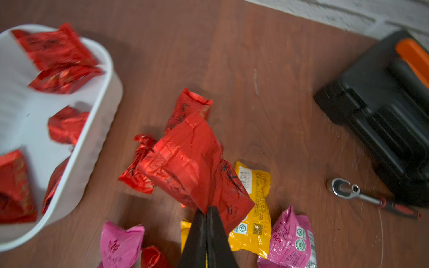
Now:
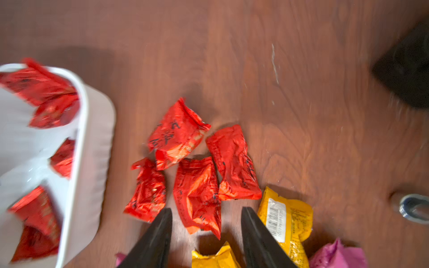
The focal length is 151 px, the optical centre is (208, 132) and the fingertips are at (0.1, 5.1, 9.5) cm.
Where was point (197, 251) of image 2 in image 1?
[186, 220]
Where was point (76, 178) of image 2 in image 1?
[85, 134]
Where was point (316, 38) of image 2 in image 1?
[282, 71]
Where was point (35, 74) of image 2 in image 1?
[63, 39]
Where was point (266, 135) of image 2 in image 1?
[246, 129]
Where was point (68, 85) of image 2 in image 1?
[89, 56]
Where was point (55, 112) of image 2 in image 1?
[66, 77]
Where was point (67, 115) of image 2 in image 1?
[76, 84]
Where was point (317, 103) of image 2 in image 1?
[282, 113]
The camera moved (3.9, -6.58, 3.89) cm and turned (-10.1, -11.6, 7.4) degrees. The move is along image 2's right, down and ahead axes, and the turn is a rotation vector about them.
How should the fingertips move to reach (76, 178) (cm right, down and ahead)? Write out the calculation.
Match in image 1: (85, 134)
Lens distortion: small
Corrected for the turn = (85, 134) rotated by (10.1, 11.6, -7.4) degrees = (128, 121)
Disparity in y = 121 - 178 = -57 px
Pixels from centre = 121 - 132 = -11 px
Depth = (focal length * move down - pixels from centre * move ahead) / disparity = (151 * (-6.58) - (-11) * 3.89) / (-57) = (-993.58 - (-42.79)) / (-57) = -950.79 / (-57) = 16.7 cm
Right of the camera ~ -14.7 cm
Down from the camera ~ 4.8 cm
Offset = (right, down, depth) - fingertips = (-14.7, 4.8, 16.7) - (0.1, 5.1, 9.5) = (-14.8, -0.3, 7.2) cm
Is that point where the fingertips would close? no
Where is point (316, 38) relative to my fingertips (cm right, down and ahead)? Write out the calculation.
Match in image 1: (282, 71)
Lens distortion: small
Corrected for the turn = (282, 71) rotated by (10.1, 11.6, -7.4) degrees = (323, 12)
Disparity in y = 12 - 38 = -26 px
Pixels from centre = 12 - 132 = -120 px
Depth = (focal length * move down - pixels from centre * move ahead) / disparity = (151 * (-6.58) - (-120) * 3.89) / (-26) = (-993.58 - (-466.8)) / (-26) = -526.78 / (-26) = 20.3 cm
Right of the camera ~ 14.6 cm
Down from the camera ~ -11.8 cm
Offset = (right, down, depth) - fingertips = (14.6, -11.8, 20.3) - (0.1, 5.1, 9.5) = (14.5, -16.9, 10.8) cm
Is that point where the fingertips would close? no
